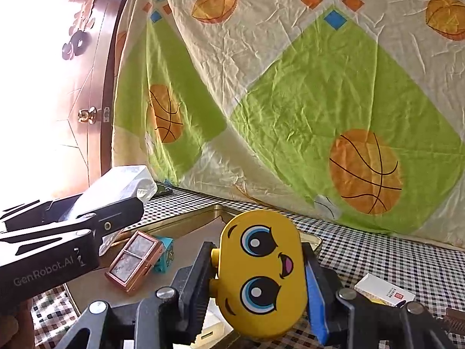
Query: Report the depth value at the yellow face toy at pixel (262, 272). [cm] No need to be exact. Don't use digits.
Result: Nine centimetres.
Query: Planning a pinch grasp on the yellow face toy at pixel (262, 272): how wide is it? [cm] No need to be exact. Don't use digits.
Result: Four centimetres.
